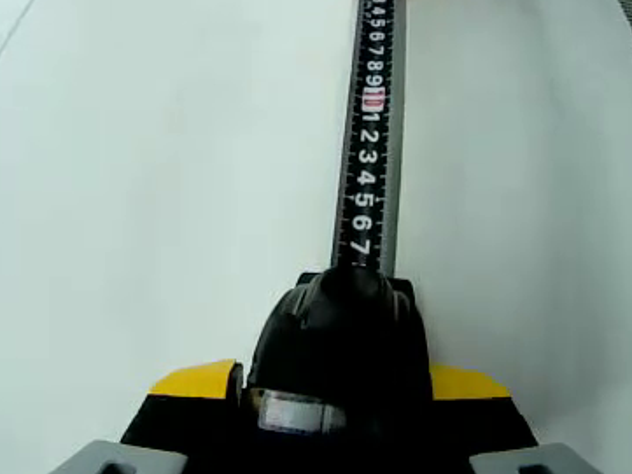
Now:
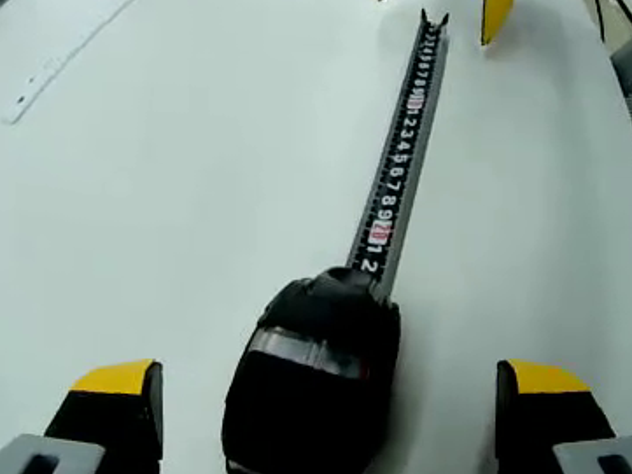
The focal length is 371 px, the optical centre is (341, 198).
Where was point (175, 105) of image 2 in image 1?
[108, 85]
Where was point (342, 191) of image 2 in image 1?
[312, 146]
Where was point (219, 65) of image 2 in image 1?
[148, 26]
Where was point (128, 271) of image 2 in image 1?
[100, 291]
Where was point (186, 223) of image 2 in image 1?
[146, 221]
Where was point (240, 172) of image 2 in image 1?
[192, 147]
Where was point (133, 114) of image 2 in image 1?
[67, 107]
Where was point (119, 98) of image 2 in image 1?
[50, 93]
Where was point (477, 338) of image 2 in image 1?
[493, 293]
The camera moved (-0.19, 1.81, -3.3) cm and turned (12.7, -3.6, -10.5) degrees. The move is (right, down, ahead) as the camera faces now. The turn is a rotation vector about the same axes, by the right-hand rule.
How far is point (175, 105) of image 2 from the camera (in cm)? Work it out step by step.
Match in image 1: (108, 85)
Lens distortion: too large to triangulate
Estimated depth ≈ 26.6 cm
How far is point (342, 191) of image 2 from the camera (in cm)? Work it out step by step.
Match in image 1: (312, 146)
Lens distortion: small
With the camera's turn undone = (312, 146) rotated by (-12.7, 3.6, 10.5) degrees = (338, 226)
Shift in y = 226 - 191 = 35 px
Pixels from centre = 226 - 198 = 28 px
Depth = (focal length * move down - pixels from centre * move ahead) / shift = (371 * 1.81 - 28 * (-3.3)) / 35 = (671.51 - (-92.4)) / 35 = 763.91 / 35 = 21.8 cm
